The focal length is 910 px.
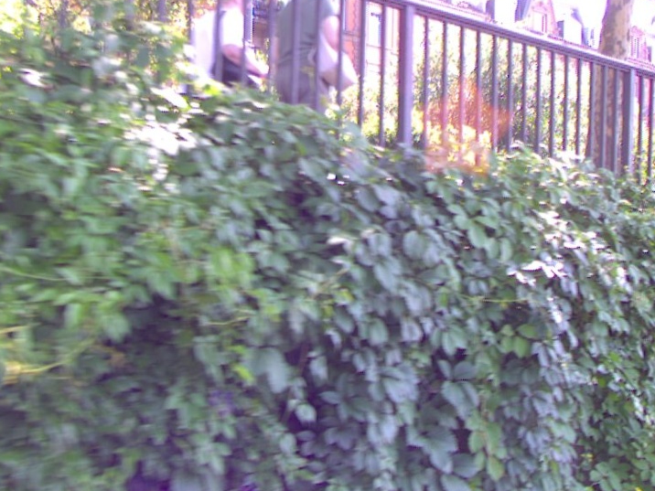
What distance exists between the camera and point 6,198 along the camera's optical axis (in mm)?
2406

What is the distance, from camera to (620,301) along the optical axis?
4.50 metres

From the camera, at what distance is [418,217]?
10.9 ft

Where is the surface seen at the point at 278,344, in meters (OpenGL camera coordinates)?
(-0.16, -0.31, -2.97)

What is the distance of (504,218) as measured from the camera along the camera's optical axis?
149 inches

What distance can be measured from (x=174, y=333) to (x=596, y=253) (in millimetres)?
2285

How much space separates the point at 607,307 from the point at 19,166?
2.85 meters

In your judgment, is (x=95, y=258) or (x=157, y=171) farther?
(x=157, y=171)

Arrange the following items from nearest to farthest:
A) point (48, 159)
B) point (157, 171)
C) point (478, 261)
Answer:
point (48, 159)
point (157, 171)
point (478, 261)

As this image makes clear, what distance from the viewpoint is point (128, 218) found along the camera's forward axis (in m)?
2.48

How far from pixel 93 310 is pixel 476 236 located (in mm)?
1799

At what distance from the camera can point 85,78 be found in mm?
3023

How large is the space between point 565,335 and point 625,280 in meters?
0.49

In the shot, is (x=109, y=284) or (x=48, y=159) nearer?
(x=109, y=284)

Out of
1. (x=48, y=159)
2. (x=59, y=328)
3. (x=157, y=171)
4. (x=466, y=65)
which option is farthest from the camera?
(x=466, y=65)

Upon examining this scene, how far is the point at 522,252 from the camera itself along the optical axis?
153 inches

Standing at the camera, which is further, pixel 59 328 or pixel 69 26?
pixel 69 26

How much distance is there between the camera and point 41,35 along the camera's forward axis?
3.03 metres

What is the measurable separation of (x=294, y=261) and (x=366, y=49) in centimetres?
135

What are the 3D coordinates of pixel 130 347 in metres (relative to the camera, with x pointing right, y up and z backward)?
(-0.57, -0.29, -2.60)

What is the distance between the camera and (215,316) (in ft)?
8.71

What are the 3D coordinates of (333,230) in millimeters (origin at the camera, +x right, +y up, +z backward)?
(16, 49, -3165)

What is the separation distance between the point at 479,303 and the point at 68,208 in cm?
184
